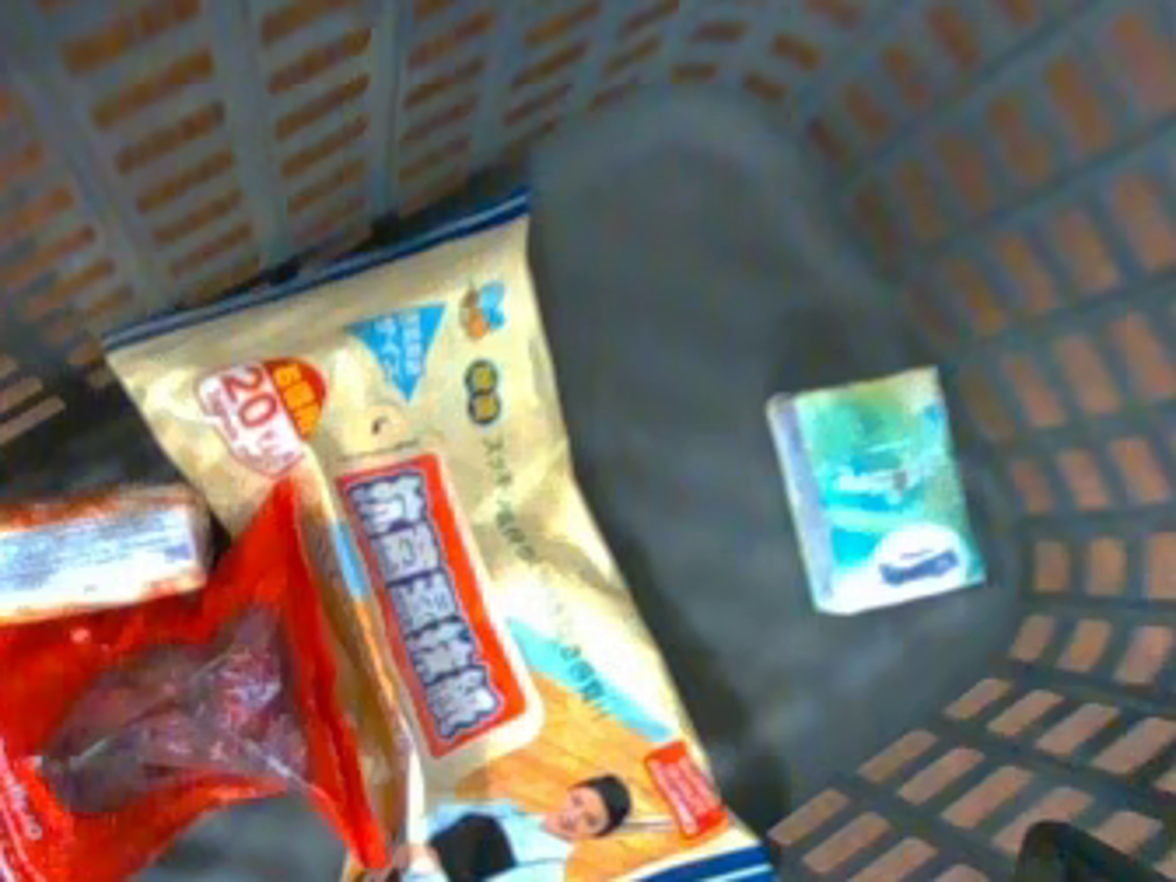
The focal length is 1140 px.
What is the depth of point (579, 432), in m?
0.387
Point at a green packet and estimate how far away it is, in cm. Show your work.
Pixel: (862, 439)
Opposite edges: (850, 386), (902, 600)
Size in the image = √((902 - 850)² + (600 - 386)²) = 220 px
Physical size ≈ 7.2 cm
Depth = focal length · physical size / size in the image = 1140 · 7.2 / 220 = 37.3 cm
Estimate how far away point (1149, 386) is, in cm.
31.7
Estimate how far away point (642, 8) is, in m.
0.315
